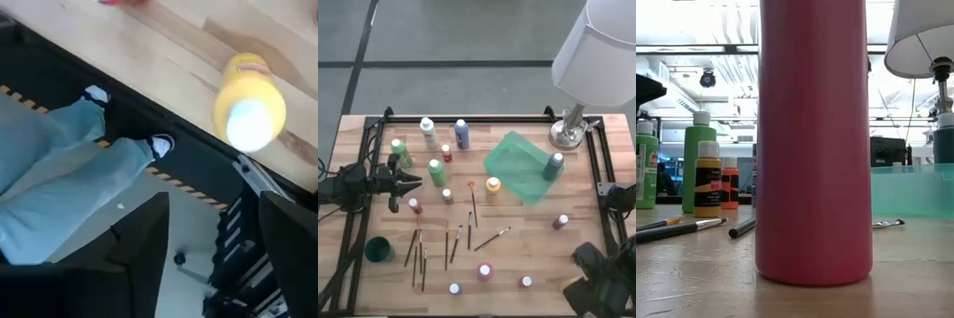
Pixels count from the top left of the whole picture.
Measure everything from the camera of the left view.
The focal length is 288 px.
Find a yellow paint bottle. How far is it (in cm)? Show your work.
Position in the image: (248, 105)
Edge pixels: (218, 93), (285, 114)
Size in pixels = sqrt((285 - 218)^2 + (114 - 93)^2) = 70 px
Real size: about 4.6 cm
Depth = focal length * real size / size in pixels = 288 * 4.6 / 70 = 18.9 cm
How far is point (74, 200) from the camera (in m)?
0.775
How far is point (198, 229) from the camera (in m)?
1.542
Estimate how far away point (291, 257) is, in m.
0.084
